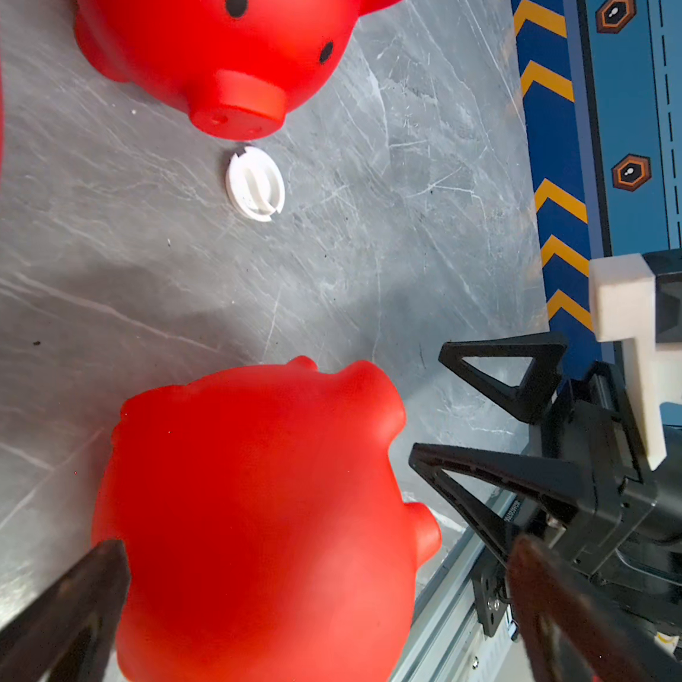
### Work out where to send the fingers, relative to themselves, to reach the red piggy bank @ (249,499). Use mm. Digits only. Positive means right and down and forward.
[-19, -6, 12]

